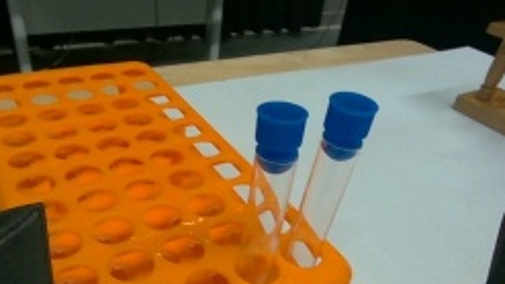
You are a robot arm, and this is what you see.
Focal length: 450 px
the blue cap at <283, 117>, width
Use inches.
0.6in.
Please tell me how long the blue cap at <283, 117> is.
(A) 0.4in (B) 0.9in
B
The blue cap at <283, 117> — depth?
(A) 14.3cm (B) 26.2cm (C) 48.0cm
A
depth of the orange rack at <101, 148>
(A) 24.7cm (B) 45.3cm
A
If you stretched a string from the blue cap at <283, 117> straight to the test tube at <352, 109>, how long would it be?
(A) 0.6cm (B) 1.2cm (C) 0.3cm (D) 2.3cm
D
